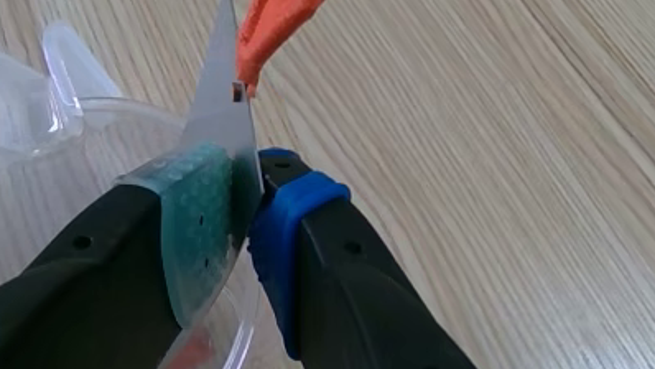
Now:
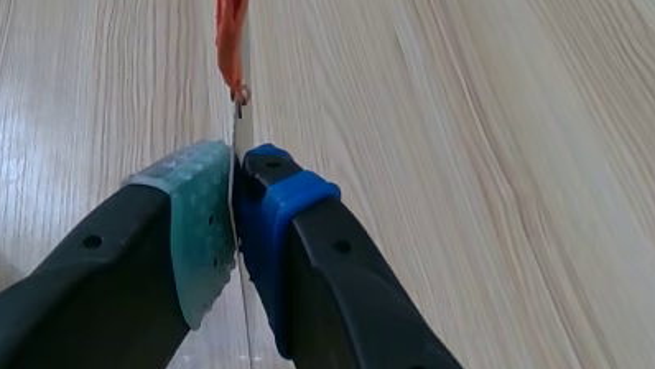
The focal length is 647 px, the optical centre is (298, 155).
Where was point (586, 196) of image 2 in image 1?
out of view
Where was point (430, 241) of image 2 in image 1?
[342, 5]
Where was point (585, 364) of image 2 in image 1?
[591, 101]
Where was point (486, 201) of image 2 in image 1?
out of view
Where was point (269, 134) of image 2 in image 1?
out of view
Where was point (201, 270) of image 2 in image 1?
on the gripper
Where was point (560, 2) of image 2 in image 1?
out of view
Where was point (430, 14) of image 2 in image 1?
out of view
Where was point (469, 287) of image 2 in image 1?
[412, 50]
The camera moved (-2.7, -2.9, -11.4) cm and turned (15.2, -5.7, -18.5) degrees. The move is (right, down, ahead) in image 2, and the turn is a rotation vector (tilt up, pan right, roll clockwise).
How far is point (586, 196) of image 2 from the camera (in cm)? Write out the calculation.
Match in image 1: out of view, so can't triangulate
Depth by eye ≈ 40.0 cm
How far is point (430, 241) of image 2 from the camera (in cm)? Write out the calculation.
Match in image 1: (342, 5)
Lens distortion: small
Corrected for the turn = (342, 5) rotated by (-15.2, 5.7, 18.5) degrees = (423, 207)
Shift in y = 207 − 241 = -34 px
Pixels from centre = 207 − 155 = 52 px
Depth = (focal length × move down − pixels from centre × move ahead) / shift = (647 × (-2.9) − 52 × (-11.4)) / (-34) = (-1876.3 − (-592.8)) / (-34) = -1283.5 / (-34) = 37.8 cm
